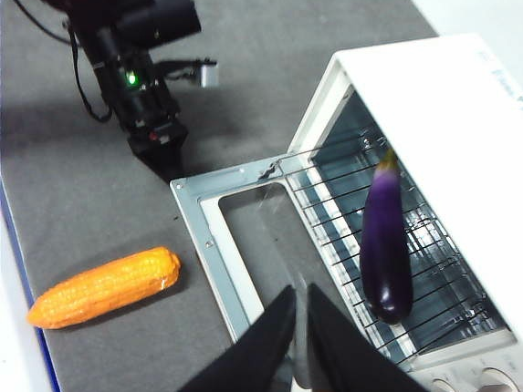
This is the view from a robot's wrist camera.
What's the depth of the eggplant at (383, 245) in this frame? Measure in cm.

41.8 centimetres.

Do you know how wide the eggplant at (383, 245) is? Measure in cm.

4.7 centimetres.

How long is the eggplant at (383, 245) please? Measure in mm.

175 millimetres.

